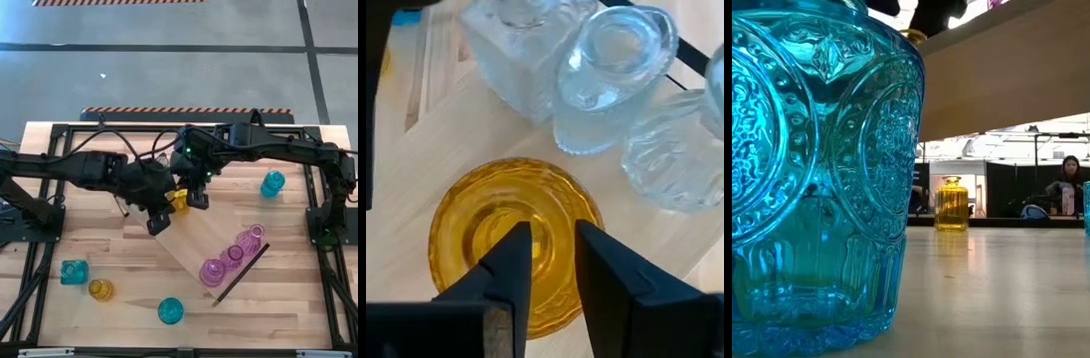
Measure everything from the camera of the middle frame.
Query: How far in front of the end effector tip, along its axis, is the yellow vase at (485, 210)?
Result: 1.4 cm.
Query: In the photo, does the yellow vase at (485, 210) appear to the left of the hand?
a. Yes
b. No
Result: a
